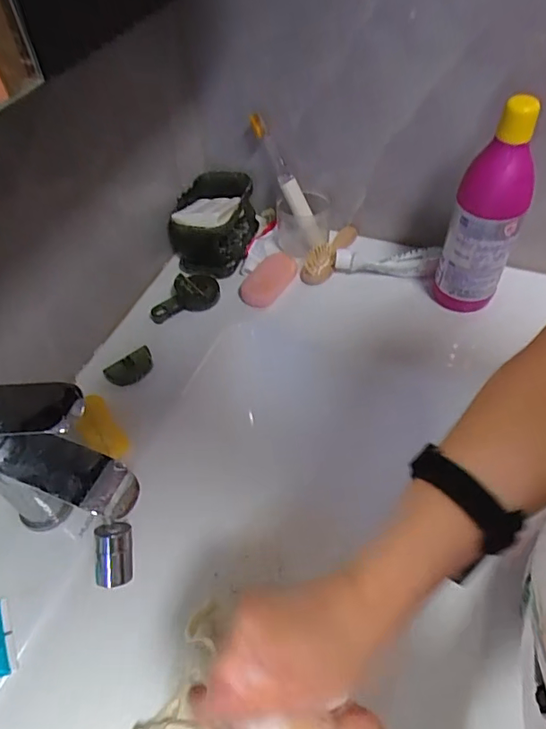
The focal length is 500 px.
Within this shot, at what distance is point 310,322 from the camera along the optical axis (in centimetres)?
64.0

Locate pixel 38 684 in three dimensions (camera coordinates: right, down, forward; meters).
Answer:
(-0.215, 0.293, 0.462)

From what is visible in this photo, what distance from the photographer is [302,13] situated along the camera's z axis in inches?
24.88

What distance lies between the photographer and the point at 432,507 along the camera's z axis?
0.32 metres

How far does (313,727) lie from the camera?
0.28m

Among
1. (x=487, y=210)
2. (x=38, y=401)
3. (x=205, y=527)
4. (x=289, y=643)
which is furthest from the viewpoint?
(x=205, y=527)

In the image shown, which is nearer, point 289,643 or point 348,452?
point 289,643

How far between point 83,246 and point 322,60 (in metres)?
0.44

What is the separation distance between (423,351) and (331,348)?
4.44 inches

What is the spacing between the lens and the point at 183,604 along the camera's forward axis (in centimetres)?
54.6

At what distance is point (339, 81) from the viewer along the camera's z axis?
2.557 ft

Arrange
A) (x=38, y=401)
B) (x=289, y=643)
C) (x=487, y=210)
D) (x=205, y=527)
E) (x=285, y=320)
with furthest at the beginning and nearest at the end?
(x=285, y=320)
(x=205, y=527)
(x=487, y=210)
(x=38, y=401)
(x=289, y=643)

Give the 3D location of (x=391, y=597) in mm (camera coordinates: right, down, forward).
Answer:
(71, 140, 303)

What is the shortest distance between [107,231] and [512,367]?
0.52 meters

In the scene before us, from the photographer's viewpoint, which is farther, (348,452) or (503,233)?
(348,452)

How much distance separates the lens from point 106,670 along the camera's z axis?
1.618ft

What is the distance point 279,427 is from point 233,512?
0.11m

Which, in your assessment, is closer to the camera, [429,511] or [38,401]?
[429,511]

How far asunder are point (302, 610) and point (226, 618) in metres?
0.27

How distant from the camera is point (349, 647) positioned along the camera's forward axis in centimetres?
29.4

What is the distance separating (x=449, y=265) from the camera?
1.891 feet

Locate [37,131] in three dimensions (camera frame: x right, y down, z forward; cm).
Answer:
(-32.5, -32.1, 69.6)

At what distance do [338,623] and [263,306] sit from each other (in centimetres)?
42.2
